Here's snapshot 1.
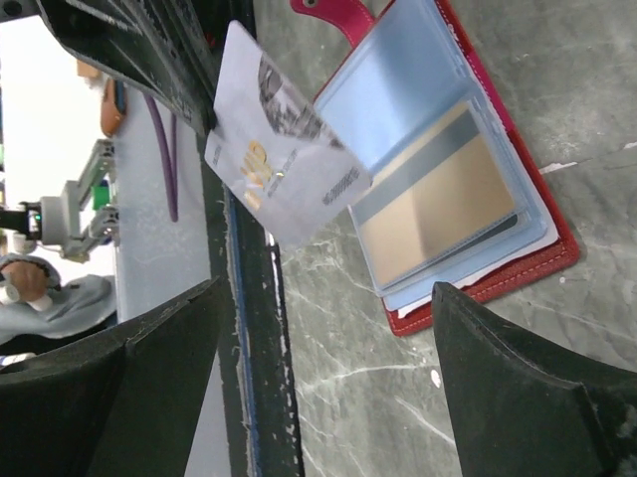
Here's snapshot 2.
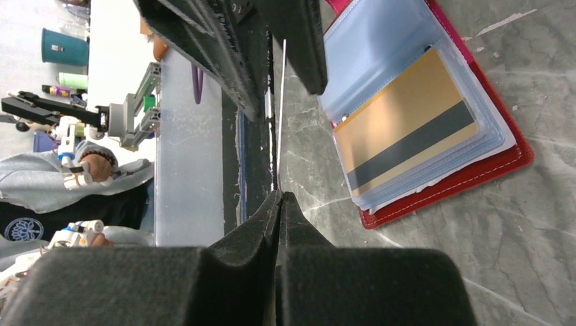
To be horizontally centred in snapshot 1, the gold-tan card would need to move left.
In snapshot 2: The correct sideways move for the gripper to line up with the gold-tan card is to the right.
